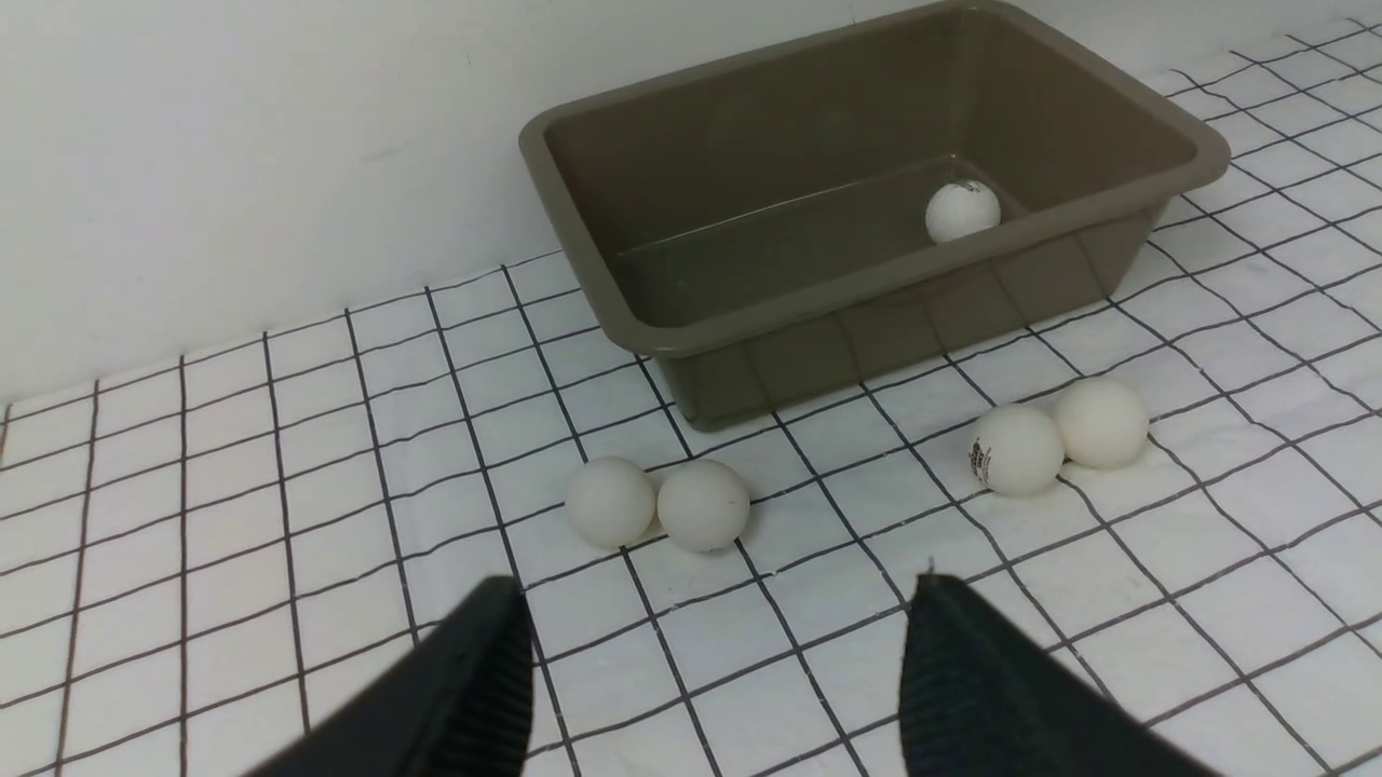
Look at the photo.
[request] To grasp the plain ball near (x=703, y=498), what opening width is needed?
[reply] 40 mm
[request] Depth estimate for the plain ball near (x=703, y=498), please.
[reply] 416 mm
